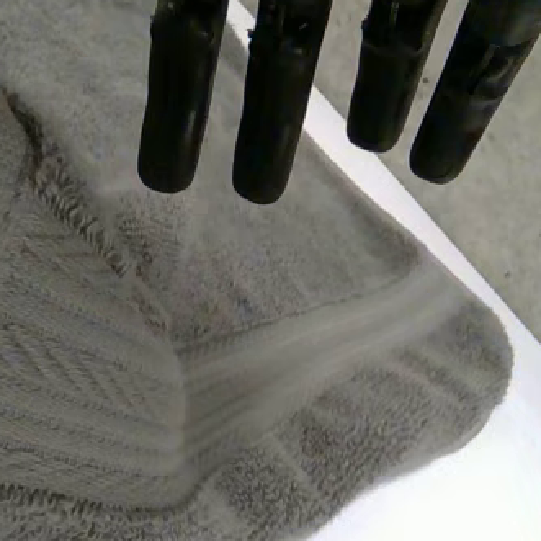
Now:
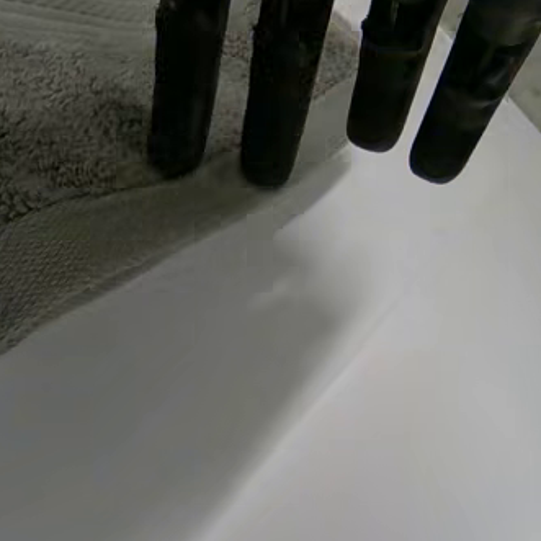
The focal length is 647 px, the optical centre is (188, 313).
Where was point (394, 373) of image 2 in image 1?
out of view
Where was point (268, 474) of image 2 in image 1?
out of view
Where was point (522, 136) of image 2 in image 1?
out of view
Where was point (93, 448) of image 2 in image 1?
out of view
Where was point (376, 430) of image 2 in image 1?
out of view
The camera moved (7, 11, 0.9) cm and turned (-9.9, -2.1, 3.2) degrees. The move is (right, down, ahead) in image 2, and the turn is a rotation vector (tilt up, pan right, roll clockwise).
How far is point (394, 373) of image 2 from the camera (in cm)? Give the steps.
In image 1: out of view, so can't triangulate
Estimated depth ≈ 21.6 cm
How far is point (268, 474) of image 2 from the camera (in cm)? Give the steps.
In image 1: out of view, so can't triangulate
Estimated depth ≈ 16.6 cm
